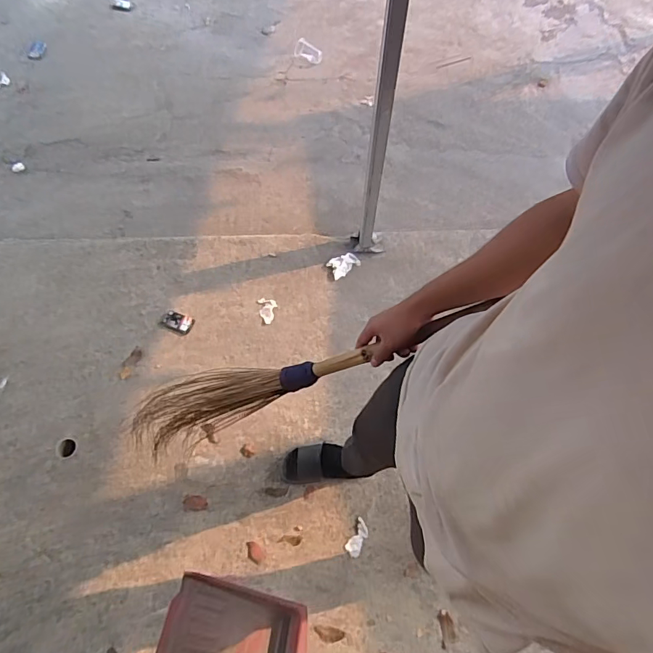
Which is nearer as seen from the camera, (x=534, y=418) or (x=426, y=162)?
(x=534, y=418)

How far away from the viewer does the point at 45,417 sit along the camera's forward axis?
56.52 inches

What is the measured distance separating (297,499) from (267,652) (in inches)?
17.51

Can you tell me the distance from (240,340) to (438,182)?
106.6 cm

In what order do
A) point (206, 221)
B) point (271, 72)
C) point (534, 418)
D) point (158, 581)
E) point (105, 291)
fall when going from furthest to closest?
point (271, 72) → point (206, 221) → point (105, 291) → point (158, 581) → point (534, 418)

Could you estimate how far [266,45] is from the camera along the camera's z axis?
7.062 feet

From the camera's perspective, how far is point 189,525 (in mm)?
1344

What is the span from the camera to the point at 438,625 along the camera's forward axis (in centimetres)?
126.8

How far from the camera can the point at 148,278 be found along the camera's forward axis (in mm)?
1625

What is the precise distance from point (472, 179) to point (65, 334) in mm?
1685

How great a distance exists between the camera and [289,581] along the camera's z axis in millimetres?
1289

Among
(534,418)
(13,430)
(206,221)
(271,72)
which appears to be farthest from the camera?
(271,72)

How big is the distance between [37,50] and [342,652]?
275.5cm

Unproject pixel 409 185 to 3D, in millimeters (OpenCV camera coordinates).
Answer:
(350, -600, 1863)

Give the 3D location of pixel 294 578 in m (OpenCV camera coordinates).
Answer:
(-0.086, 0.686, 1.290)

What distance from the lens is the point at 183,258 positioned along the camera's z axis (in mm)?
1655

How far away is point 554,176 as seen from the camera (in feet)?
6.185

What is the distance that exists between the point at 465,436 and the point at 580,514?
0.123 meters

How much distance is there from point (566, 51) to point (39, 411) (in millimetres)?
2884

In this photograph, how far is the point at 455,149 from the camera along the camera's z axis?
6.480 ft

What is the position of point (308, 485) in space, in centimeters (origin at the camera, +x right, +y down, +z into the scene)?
(-5.2, 46.8, 138.0)

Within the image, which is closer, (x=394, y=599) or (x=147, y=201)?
(x=394, y=599)

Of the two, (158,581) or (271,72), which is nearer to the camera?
(158,581)
